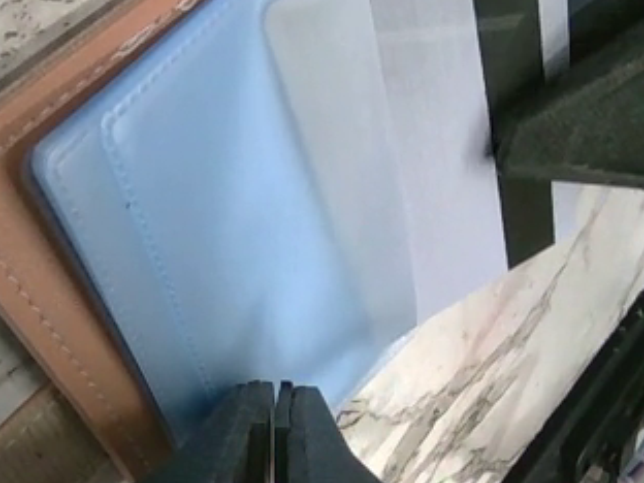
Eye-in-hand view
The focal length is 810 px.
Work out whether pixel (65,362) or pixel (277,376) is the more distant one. pixel (277,376)
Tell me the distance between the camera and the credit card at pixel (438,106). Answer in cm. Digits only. 14.9
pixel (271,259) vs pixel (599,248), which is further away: pixel (599,248)
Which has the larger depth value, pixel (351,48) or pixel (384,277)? pixel (384,277)
